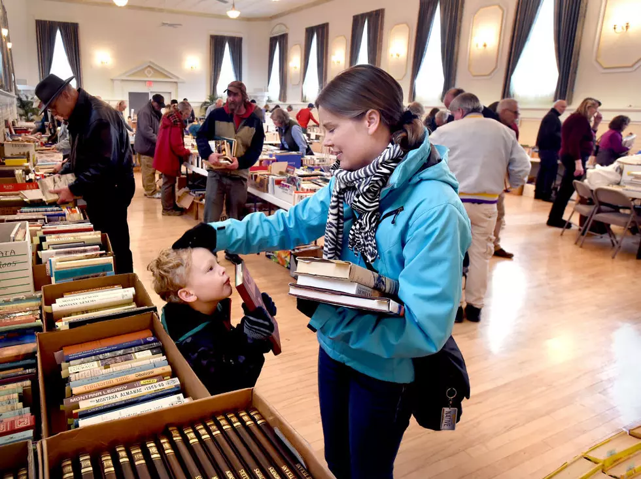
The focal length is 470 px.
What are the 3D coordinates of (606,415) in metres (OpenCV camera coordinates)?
(1.65, 1.01, 2.69)

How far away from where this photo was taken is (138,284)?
5.67 feet

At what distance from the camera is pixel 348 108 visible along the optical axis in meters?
1.20

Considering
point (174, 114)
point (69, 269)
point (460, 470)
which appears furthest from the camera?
point (174, 114)

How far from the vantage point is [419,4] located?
13.1m

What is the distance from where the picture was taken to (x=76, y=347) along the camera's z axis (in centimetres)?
139

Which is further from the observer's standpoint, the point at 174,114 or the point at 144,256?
the point at 174,114

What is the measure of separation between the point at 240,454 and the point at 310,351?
234 cm

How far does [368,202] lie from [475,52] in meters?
12.0

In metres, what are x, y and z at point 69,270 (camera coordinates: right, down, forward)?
(-1.01, 0.13, 1.88)

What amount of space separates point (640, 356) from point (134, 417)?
3.66m

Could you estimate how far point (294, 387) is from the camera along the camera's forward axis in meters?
2.81

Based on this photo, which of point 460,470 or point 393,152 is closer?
point 393,152

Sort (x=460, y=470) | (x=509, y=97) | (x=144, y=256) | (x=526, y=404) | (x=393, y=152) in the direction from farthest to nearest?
(x=509, y=97) > (x=144, y=256) > (x=526, y=404) > (x=460, y=470) > (x=393, y=152)

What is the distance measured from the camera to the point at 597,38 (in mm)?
9125

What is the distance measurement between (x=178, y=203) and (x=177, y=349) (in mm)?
5904

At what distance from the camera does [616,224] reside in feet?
19.0

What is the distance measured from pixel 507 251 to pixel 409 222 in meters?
5.07

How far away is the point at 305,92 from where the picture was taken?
18750 mm

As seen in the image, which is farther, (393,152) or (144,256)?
(144,256)

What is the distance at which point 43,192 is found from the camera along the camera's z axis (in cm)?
308

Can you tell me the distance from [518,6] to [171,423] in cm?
1204

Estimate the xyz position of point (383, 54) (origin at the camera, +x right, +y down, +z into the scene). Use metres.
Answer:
(1.98, -5.81, 14.65)
